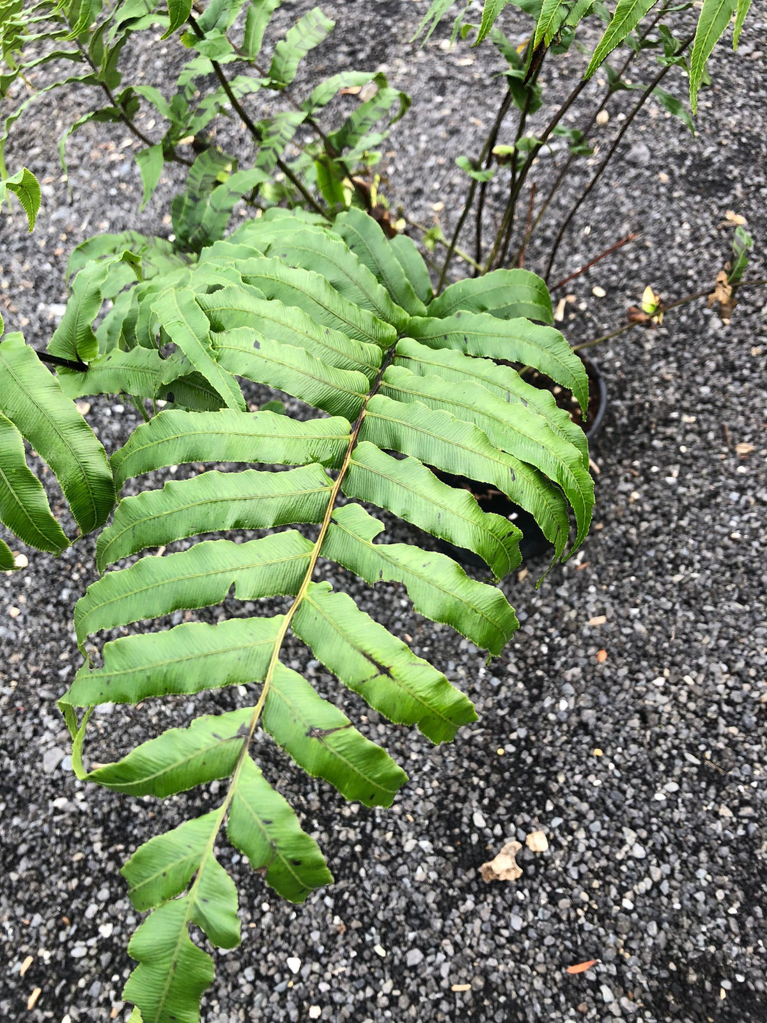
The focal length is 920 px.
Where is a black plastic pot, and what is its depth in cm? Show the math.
Location: (509, 506)
Edge pixels: (465, 562), (604, 383)
Span in pixels = √((604 − 465)² + (562 − 383)²) = 227 px
Real span ≈ 18.0 cm
Distance from the camera = focal length × real span / span in pixels = 920 × 18.0 / 227 = 73.0 cm
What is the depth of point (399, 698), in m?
0.394
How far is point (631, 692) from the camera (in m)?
0.678
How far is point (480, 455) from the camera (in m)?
0.448
